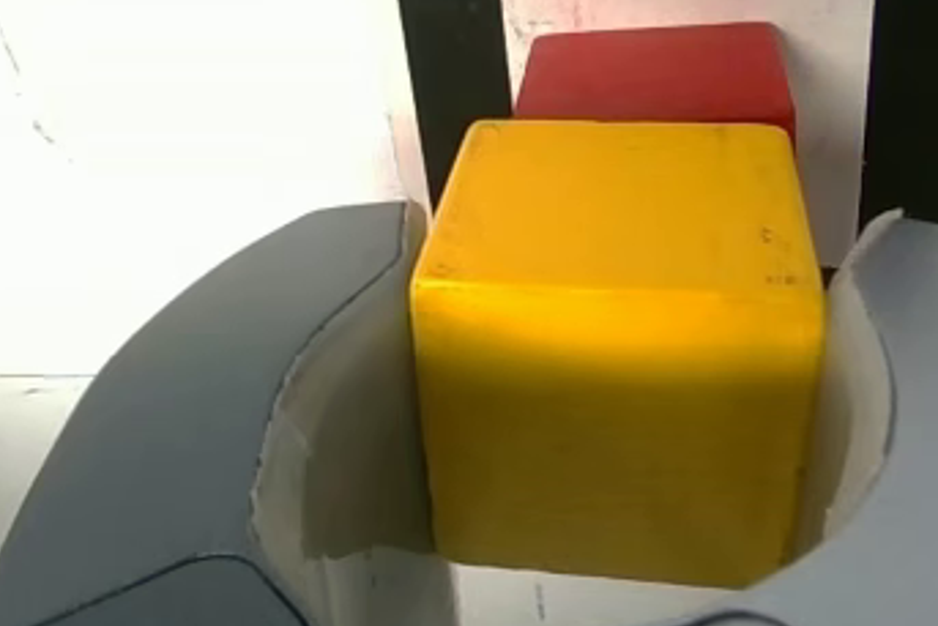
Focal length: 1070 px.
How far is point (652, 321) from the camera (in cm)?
10.0
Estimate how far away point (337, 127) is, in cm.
20.3
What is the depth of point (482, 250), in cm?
10.7
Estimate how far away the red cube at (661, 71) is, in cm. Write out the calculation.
True size ~ 4.0 cm
Edges: (526, 63), (785, 79)
Size in pixels = sqrt((785 - 526)**2 + (79 - 63)**2) = 259 px
Distance from the camera = focal length * true size / size in pixels = 1070 * 4.0 / 259 = 16.5 cm
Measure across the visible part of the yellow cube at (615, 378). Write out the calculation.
True size ~ 5.3 cm
Edges: (609, 575), (624, 121)
Size in pixels = sqrt((624 - 609)**2 + (575 - 121)**2) = 454 px
